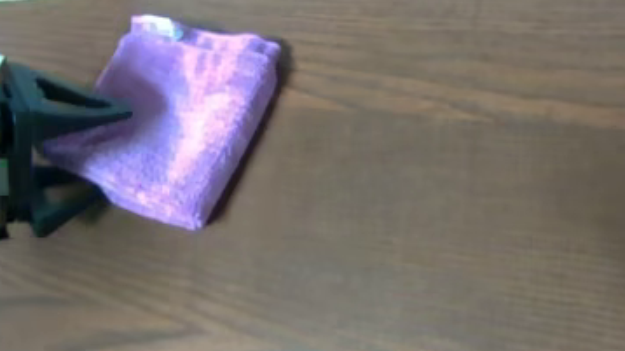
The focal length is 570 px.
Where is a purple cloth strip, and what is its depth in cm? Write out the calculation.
Location: (192, 77)
Endpoints: (115, 203), (204, 31)
Span in the image = √((204 − 115)² + (203 − 31)²) = 194 px
Physical span ≈ 15.6 cm
Distance = focal length × physical span ÷ span in the image = 570 × 15.6 ÷ 194 = 45.8 cm
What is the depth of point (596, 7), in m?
0.408
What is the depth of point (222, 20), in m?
0.500
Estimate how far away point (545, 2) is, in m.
0.421
